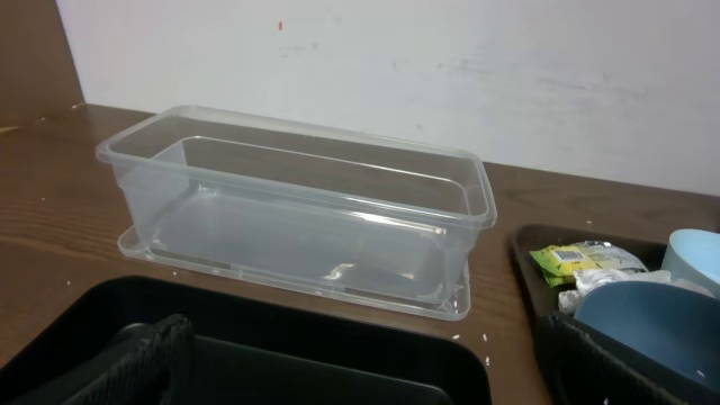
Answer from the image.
[request] Quick sanity check: is the small light-blue cup closer than 80cm to the end effector tips? Yes or no?
[reply] Yes
